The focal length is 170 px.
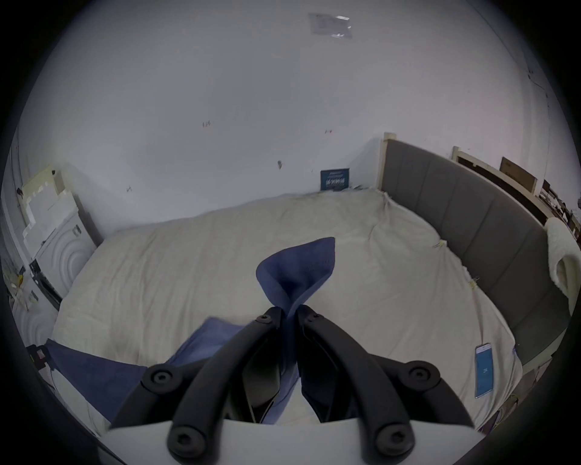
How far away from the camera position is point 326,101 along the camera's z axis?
0.692m

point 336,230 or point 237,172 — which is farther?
point 237,172

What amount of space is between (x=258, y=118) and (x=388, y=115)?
74.1 cm

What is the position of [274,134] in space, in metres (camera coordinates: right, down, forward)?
(-0.081, -0.490, 0.767)

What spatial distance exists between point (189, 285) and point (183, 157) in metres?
0.667

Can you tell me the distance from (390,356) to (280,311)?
36.3 centimetres

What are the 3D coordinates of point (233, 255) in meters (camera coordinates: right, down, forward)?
(-0.203, 0.079, 0.587)

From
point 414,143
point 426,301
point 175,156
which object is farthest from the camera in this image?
point 414,143

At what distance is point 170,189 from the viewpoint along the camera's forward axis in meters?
0.819

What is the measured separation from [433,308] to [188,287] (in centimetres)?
72.8

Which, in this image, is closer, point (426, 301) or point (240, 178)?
point (426, 301)

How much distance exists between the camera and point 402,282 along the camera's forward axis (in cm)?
41.4

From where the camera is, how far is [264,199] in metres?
0.916

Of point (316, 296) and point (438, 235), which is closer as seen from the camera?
point (316, 296)

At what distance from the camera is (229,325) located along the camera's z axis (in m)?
0.380

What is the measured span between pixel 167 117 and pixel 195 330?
956 millimetres

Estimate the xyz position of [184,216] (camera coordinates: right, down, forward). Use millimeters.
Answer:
(-653, -101, 926)

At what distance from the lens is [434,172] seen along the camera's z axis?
0.484 metres

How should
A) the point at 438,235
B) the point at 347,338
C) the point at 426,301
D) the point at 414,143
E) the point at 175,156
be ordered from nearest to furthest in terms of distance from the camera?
1. the point at 347,338
2. the point at 426,301
3. the point at 438,235
4. the point at 175,156
5. the point at 414,143

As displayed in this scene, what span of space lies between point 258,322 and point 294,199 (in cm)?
81.9

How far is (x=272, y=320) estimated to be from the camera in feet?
0.287

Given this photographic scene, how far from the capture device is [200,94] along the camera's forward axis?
0.574 m

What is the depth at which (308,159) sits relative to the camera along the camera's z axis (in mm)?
871
